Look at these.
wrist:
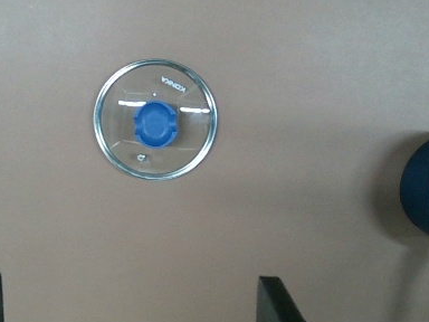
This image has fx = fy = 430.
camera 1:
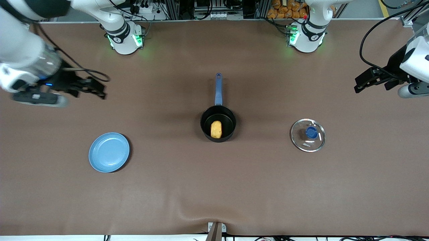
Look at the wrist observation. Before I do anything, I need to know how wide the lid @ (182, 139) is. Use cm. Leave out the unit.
17.2
